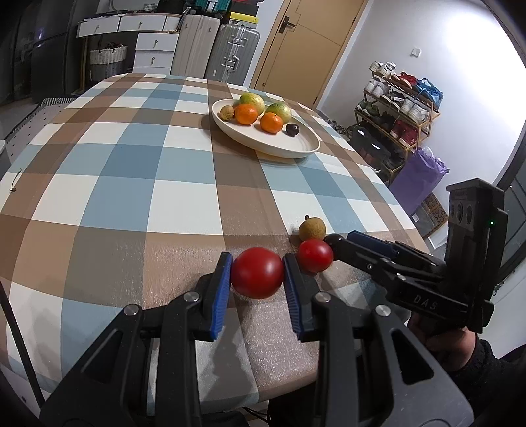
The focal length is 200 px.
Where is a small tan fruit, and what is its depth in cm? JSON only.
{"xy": [313, 227], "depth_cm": 18.2}
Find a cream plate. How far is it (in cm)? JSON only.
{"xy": [243, 135], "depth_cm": 25.9}
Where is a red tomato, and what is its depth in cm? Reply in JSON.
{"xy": [256, 273], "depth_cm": 10.5}
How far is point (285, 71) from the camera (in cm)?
201.9
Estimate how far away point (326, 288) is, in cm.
16.7
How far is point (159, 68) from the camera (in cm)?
127.7
